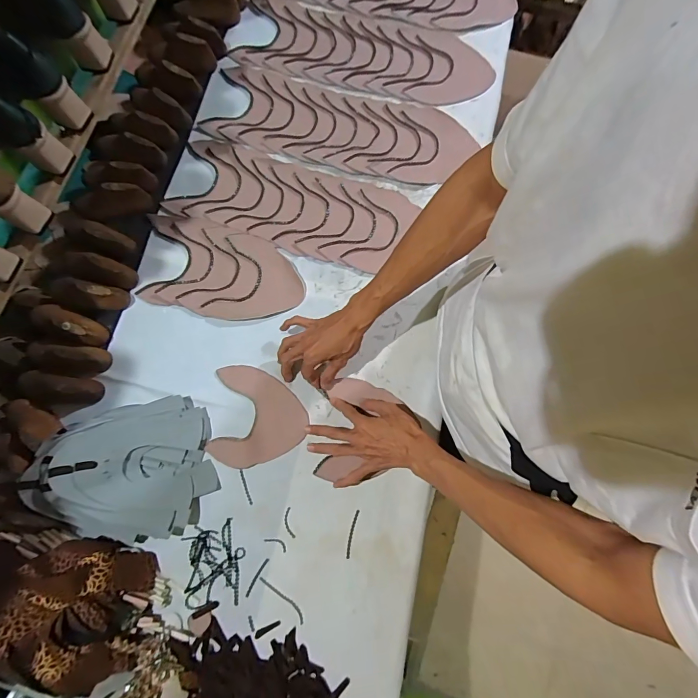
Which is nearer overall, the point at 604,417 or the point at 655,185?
the point at 655,185

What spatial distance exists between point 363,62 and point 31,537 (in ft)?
3.32

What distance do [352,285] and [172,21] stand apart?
0.68 metres

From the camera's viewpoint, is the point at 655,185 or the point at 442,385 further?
the point at 442,385

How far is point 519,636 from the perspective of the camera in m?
1.39

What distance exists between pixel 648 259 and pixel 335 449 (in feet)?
1.54

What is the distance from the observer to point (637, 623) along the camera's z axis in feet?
0.90

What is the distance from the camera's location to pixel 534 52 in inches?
57.50

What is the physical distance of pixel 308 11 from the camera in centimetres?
78.3

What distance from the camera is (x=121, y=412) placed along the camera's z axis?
1.927 feet

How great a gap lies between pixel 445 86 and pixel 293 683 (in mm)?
1060

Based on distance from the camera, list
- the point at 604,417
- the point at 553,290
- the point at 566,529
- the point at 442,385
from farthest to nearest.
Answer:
the point at 442,385 > the point at 566,529 > the point at 553,290 > the point at 604,417

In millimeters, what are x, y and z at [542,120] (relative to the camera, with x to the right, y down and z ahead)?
(139, -164, 269)

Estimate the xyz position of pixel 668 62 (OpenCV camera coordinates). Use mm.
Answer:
(150, -134, 176)

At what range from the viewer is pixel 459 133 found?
0.72 metres

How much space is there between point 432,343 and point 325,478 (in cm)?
28.6

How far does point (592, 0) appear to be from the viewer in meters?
0.22

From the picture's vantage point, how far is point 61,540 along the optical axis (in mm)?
563

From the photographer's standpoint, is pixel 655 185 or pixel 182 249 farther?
pixel 182 249

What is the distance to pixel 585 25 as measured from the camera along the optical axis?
22.9 centimetres

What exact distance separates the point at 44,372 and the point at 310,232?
1.670ft

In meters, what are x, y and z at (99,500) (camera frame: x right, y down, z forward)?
(-0.365, 0.221, 0.548)

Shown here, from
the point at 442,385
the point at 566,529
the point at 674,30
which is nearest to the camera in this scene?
the point at 674,30
